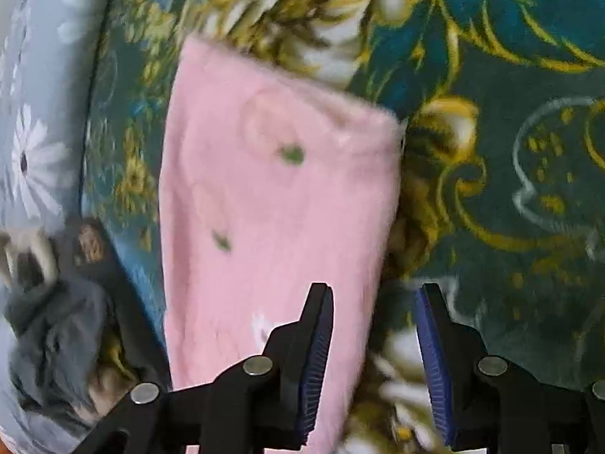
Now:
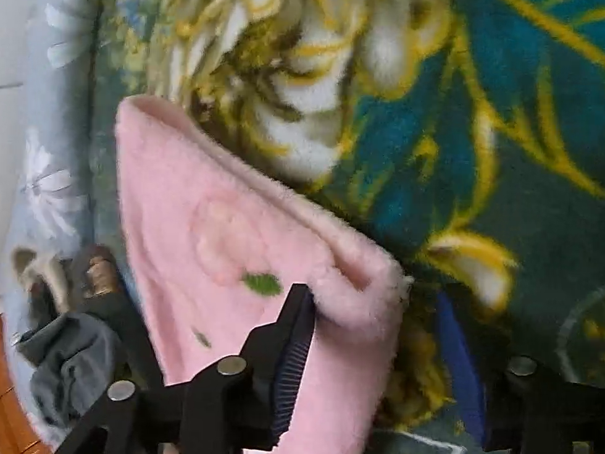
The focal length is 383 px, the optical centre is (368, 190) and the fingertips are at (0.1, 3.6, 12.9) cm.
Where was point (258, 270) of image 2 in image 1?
[291, 142]
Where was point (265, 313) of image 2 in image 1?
[294, 180]
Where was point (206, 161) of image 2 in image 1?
[257, 73]
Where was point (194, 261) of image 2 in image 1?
[238, 144]
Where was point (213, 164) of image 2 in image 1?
[264, 69]
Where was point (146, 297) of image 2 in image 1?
[164, 216]
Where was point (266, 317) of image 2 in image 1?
[297, 187]
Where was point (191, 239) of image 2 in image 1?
[240, 124]
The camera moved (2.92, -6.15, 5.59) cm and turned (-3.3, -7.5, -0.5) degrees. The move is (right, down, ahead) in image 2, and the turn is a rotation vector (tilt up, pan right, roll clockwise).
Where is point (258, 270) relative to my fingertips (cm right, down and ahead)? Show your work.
In image 1: (291, 142)
Lens distortion: small
Without the rotation = (291, 142) rotated by (3.3, 7.5, 0.5) degrees = (342, 120)
Shift in y = 120 − 270 = -150 px
Pixels from centre = 120 − 190 = -70 px
Depth = (focal length × move down − pixels from centre × move ahead) / shift = (383 × (-6.15) − (-70) × 5.59) / (-150) = (-2355.45 − (-391.3)) / (-150) = -1964.15 / (-150) = 13.1 cm
Right of the camera ≈ -3.9 cm
Down from the camera ≈ 2.9 cm
From the fingertips = (right, down, depth) − fingertips = (-3.9, 2.9, 13.1) − (0.1, 3.6, 12.9) = (-4.0, -0.7, 0.2) cm
Would the fingertips close on that exact spot? maybe
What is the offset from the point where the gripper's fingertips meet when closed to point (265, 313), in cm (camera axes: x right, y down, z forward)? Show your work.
In image 1: (294, 180)
Lens distortion: small
Without the rotation = (294, 180) rotated by (3.3, 7.5, 0.5) degrees = (345, 158)
Shift in y = 158 − 313 = -155 px
Pixels from centre = 158 − 190 = -32 px
Depth = (focal length × move down − pixels from centre × move ahead) / shift = (383 × (-6.15) − (-32) × 5.59) / (-155) = (-2355.45 − (-178.88)) / (-155) = -2176.57 / (-155) = 14.0 cm
Right of the camera ≈ -4.0 cm
Down from the camera ≈ 4.8 cm
From the fingertips = (right, down, depth) − fingertips = (-4.0, 4.8, 14.0) − (0.1, 3.6, 12.9) = (-4.1, 1.2, 1.1) cm
Would the fingertips close on that exact spot? maybe
